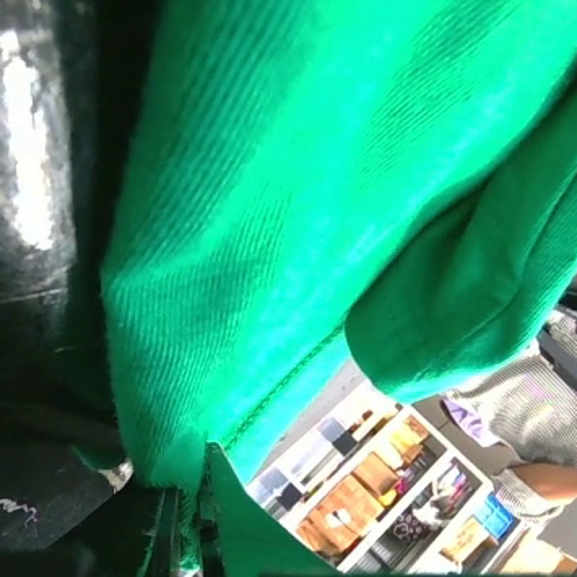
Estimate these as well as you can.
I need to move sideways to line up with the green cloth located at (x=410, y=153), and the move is 3 centimeters to the right.
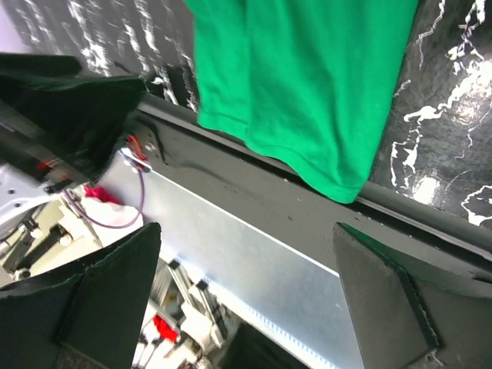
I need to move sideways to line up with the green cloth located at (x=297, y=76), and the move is 4 centimeters to the right.
